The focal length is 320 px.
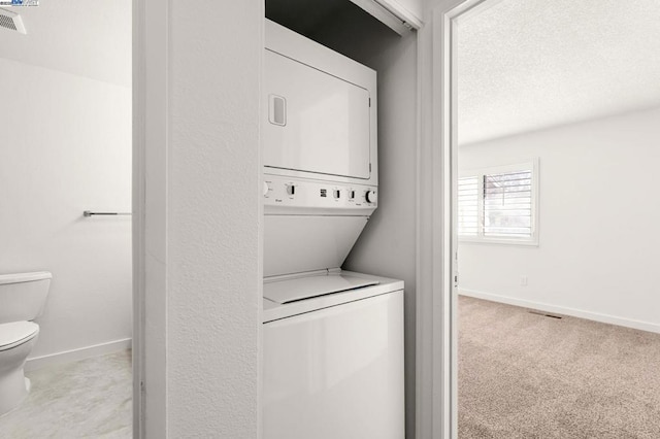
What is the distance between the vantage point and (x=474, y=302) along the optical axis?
4793mm

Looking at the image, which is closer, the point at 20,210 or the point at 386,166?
the point at 386,166

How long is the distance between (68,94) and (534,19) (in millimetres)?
3386

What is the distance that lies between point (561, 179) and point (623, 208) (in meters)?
0.72

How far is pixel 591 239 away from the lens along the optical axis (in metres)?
4.00

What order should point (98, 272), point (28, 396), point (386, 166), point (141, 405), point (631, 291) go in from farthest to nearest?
point (631, 291) > point (98, 272) > point (28, 396) > point (386, 166) > point (141, 405)

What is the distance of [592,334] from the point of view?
3.48 meters

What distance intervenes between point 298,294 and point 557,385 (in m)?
2.36

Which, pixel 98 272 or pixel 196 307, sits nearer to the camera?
pixel 196 307

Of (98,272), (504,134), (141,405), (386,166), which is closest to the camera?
(141,405)

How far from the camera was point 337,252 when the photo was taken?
174cm

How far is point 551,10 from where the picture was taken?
1946 millimetres

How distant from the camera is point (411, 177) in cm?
154

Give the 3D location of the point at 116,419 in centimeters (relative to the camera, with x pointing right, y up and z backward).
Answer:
(-122, -115, -184)

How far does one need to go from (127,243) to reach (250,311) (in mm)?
2431

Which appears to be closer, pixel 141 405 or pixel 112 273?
pixel 141 405

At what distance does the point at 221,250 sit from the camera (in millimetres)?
840

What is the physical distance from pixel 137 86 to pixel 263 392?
0.90 m

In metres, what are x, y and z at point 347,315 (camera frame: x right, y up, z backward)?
(0.07, -0.37, -1.23)

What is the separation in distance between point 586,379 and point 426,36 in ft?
9.12

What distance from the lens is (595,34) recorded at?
2.16m

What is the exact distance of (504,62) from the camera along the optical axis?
2.58 m

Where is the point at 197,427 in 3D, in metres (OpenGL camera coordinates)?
(-0.33, -0.51, -0.79)
